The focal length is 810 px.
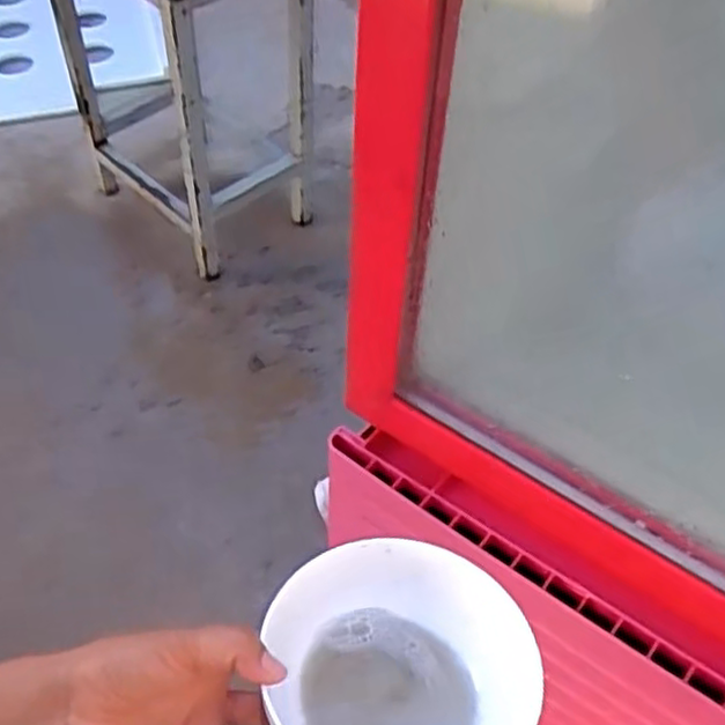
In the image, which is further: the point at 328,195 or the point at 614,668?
the point at 328,195

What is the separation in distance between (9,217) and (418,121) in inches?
40.53

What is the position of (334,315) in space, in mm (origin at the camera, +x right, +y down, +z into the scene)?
(-43, -65, 1200)

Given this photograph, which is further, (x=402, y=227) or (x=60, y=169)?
(x=60, y=169)

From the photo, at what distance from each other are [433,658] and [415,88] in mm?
313

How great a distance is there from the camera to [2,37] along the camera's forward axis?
1639 millimetres

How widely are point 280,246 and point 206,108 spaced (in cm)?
26.7

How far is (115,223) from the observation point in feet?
4.430

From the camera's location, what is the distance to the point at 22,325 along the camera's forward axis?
3.823 ft

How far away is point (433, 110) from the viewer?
0.462m

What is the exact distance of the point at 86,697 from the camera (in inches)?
14.37

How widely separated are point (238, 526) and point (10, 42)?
1.183 m

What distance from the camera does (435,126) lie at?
1.544ft

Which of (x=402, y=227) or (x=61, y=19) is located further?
(x=61, y=19)

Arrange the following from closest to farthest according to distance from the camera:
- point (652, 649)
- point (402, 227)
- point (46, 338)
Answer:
point (402, 227) → point (652, 649) → point (46, 338)

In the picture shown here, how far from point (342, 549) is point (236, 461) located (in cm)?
60.0

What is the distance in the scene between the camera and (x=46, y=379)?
3.568 ft

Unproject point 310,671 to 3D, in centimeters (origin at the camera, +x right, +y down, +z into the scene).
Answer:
(-3.0, 17.7, 44.4)

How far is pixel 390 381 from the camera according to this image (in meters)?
0.617

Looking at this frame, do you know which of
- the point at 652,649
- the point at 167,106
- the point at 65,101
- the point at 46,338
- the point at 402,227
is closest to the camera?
the point at 402,227

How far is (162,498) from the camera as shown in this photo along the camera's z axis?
3.217 ft

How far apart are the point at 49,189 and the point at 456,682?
3.779 ft

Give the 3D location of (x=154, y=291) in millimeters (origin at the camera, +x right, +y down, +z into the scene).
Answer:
(-320, -104, 1240)
